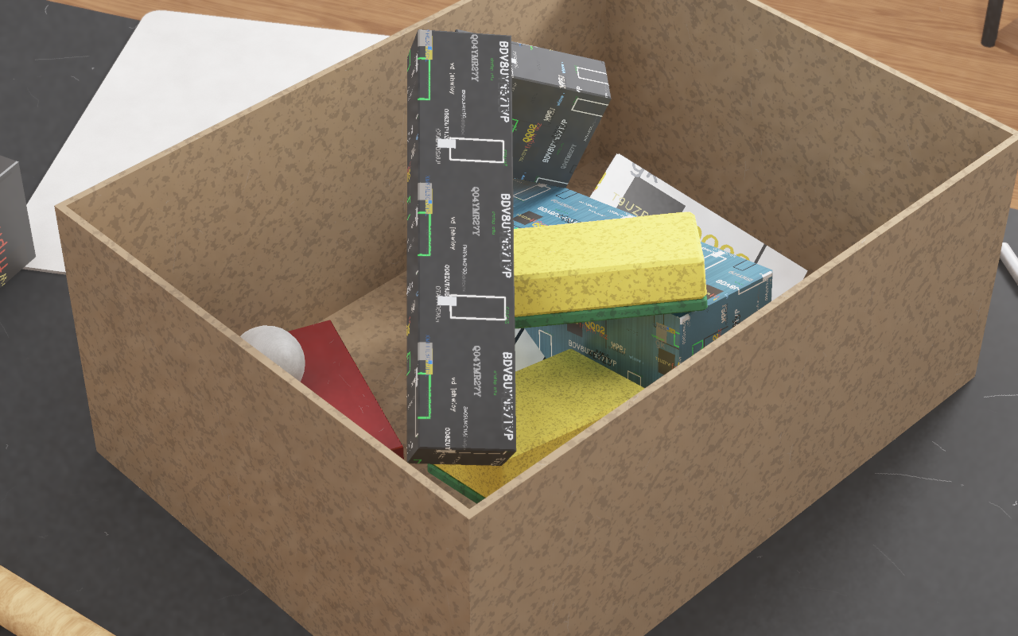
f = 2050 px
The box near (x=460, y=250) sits 0.958 m from the camera.
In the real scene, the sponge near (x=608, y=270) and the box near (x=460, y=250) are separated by 0.080 m, point to point.
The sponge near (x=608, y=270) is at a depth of 0.994 m.
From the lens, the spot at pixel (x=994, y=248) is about 1.115 m away.
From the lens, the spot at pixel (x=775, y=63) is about 1.178 m away.
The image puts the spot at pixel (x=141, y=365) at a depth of 1.034 m.
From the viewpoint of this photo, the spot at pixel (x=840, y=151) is 1.173 m away.
